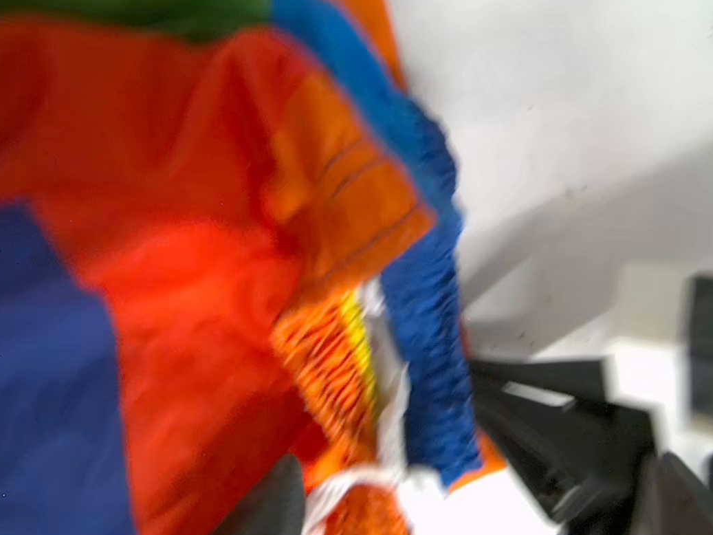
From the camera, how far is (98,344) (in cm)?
16.8

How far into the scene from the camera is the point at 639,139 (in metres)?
0.232

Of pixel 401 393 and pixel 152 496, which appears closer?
pixel 401 393

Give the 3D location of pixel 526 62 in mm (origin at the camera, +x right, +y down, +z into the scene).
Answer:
(80, -91, 200)

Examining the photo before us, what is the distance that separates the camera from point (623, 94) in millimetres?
219

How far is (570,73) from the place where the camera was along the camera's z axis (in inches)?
8.17

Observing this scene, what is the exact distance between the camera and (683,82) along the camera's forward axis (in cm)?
22.7

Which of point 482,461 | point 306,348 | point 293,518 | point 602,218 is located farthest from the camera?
point 602,218

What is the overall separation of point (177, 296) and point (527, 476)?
15.7 centimetres

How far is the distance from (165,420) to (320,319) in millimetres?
69

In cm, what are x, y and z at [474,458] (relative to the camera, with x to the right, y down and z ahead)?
(4.2, 6.2, 16.5)

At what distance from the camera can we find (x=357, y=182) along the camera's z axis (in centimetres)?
11.0

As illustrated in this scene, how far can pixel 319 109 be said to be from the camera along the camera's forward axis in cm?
10.9

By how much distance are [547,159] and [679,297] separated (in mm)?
125

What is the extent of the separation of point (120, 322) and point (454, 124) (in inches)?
5.50

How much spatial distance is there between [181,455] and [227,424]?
16 mm

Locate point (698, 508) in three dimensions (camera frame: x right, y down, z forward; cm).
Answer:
(5.6, 3.8, 7.0)

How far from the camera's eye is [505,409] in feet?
0.629

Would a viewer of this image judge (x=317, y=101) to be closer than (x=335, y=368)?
Yes

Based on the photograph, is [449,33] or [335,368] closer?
[335,368]

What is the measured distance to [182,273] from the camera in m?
0.162

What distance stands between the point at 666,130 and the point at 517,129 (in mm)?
109

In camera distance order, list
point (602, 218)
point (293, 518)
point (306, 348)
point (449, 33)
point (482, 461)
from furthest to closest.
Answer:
point (602, 218) → point (449, 33) → point (482, 461) → point (306, 348) → point (293, 518)
